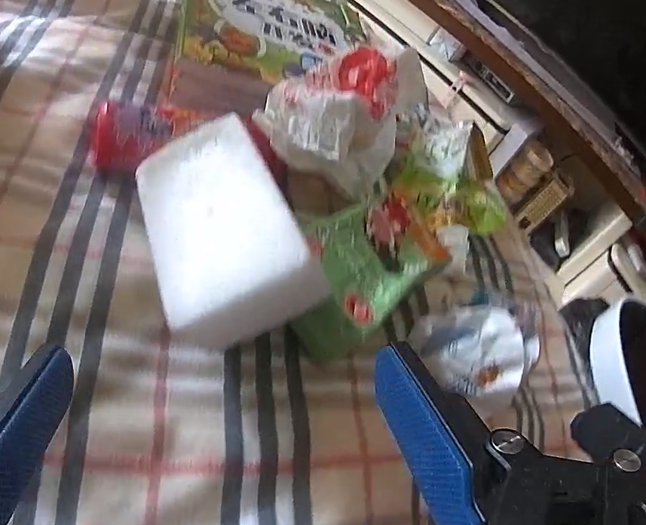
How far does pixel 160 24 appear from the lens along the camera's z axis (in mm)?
278

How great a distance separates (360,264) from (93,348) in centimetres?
10.9

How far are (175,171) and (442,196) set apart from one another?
6.92 inches

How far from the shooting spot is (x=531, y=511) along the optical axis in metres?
0.064

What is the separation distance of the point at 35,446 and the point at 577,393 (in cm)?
29.9

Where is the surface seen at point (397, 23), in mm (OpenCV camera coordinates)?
(236, -651, 1172)

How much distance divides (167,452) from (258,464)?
32mm

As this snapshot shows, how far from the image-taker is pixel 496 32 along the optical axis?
3.537 ft

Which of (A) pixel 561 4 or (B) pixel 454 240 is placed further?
(A) pixel 561 4

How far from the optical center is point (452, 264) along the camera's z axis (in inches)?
10.37

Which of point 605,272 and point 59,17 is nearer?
point 59,17

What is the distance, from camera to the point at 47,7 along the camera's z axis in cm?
23.5

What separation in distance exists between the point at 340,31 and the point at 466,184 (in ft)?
0.537

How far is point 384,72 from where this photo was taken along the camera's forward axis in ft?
0.664

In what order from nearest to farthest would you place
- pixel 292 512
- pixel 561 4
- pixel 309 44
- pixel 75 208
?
pixel 292 512 < pixel 75 208 < pixel 309 44 < pixel 561 4

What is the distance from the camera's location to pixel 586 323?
0.350m

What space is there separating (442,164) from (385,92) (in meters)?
0.111

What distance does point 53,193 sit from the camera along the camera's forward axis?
167 millimetres

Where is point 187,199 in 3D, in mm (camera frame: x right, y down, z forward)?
(-48, -22, 158)

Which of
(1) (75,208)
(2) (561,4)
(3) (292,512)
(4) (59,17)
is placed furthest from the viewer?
(2) (561,4)

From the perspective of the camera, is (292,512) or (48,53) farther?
(48,53)

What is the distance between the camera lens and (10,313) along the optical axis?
133 mm

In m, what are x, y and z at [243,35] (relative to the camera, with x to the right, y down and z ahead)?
(-0.046, -0.144, 0.268)
